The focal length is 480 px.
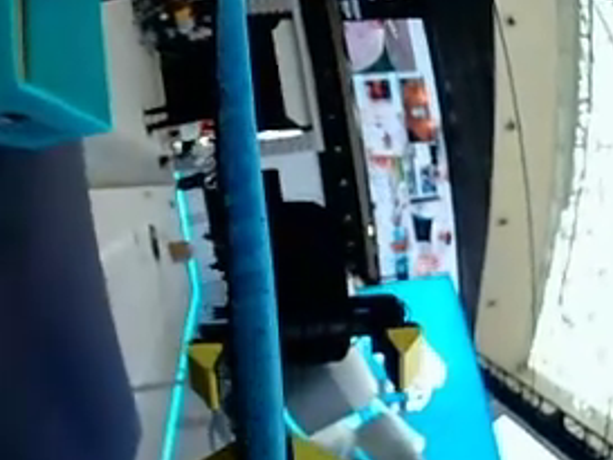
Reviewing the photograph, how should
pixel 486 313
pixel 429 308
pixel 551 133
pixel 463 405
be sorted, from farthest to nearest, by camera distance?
pixel 486 313
pixel 551 133
pixel 429 308
pixel 463 405

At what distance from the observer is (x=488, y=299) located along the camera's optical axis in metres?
6.36

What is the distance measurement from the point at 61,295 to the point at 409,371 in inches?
25.27

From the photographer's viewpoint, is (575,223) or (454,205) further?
(454,205)

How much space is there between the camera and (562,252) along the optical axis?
17.196ft

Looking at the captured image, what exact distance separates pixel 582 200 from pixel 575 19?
2176 millimetres

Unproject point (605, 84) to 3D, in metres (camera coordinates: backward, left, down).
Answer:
(-4.470, -3.418, -1.694)

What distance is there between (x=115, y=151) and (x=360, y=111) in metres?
3.63

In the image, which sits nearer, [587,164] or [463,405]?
[463,405]

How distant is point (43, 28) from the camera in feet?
2.05

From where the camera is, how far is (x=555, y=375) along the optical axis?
201.83 inches

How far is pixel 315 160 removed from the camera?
7.44 meters

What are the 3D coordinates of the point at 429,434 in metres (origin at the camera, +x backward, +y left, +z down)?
(-1.480, -0.431, 0.690)

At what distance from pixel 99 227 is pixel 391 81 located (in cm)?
470.1

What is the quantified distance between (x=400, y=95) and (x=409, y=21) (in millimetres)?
1174

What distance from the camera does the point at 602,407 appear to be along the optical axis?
13.733 ft

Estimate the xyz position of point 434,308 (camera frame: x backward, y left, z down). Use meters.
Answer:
(-1.668, -0.467, 0.281)

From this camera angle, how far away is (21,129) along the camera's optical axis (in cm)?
47.2

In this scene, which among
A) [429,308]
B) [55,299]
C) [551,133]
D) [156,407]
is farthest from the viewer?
[551,133]

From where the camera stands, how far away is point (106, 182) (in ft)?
13.19

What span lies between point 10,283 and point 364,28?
6.87 meters

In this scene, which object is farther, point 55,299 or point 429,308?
point 429,308

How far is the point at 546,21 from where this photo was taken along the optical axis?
492.0cm
